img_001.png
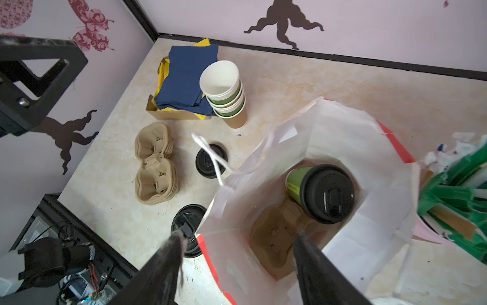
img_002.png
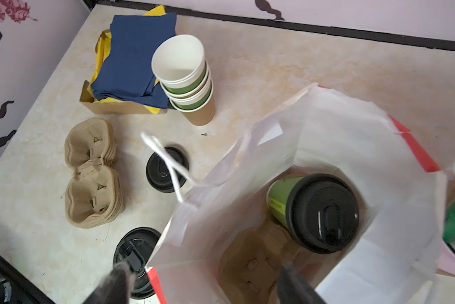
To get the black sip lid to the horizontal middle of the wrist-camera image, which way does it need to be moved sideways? left
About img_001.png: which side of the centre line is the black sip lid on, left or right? right
